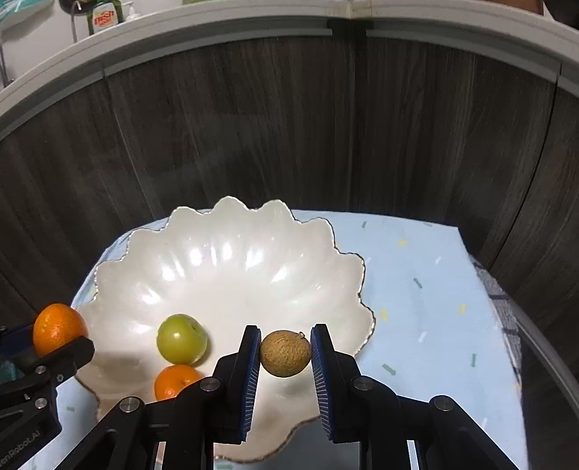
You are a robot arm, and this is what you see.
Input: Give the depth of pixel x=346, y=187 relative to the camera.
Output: In camera coordinates, pixel x=346, y=187 has a depth of 25.4 inches.
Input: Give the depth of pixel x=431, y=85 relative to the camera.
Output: In camera coordinates, pixel x=431, y=85 has a depth of 12.7 inches.
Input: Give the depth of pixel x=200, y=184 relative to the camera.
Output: In camera coordinates, pixel x=200, y=184 has a depth of 18.7 inches.
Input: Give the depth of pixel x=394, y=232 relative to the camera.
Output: In camera coordinates, pixel x=394, y=232 has a depth of 14.0 inches.
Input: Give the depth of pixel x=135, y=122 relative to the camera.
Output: In camera coordinates, pixel x=135, y=122 has a depth of 13.9 inches.
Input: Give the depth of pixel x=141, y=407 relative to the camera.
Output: In camera coordinates, pixel x=141, y=407 has a depth of 2.2 inches.
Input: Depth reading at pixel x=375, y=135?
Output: Pixel x=375, y=135 has a depth from the camera of 19.3 inches.
